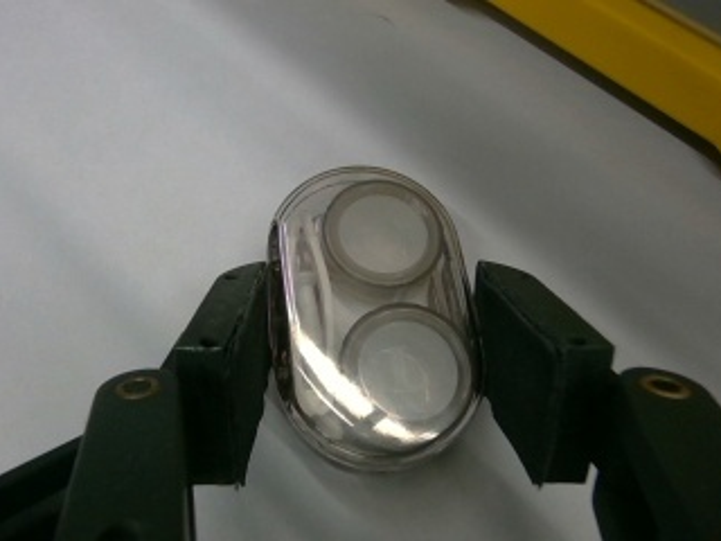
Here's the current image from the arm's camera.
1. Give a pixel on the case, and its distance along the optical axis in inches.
372,316, 3.8 inches
